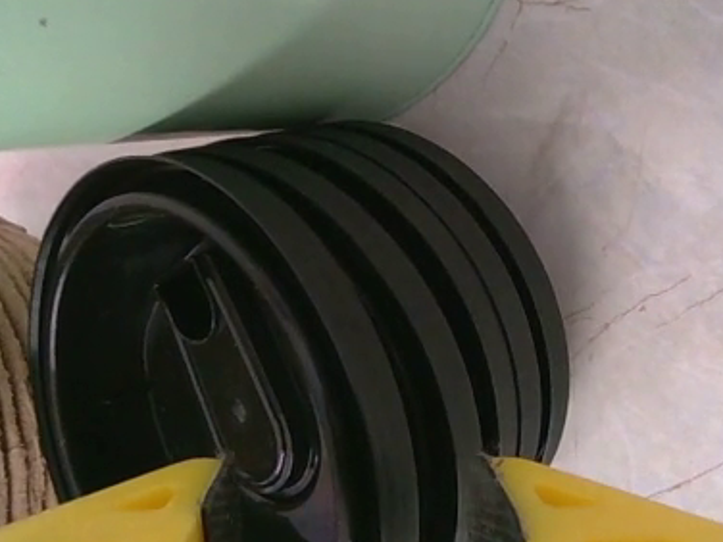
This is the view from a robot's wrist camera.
[request] Report the depth value at the black lid at (168, 364). A rough figure will do.
[reply] 154 mm.
[request] Is point (652, 237) less than 67 mm out from the lens?
[reply] Nope.
[request] Distance of point (437, 33) from the lens? A rough figure will do.
[reply] 140 mm.
[request] which is deeper point (300, 287) or point (156, 356)
[reply] Point (156, 356).
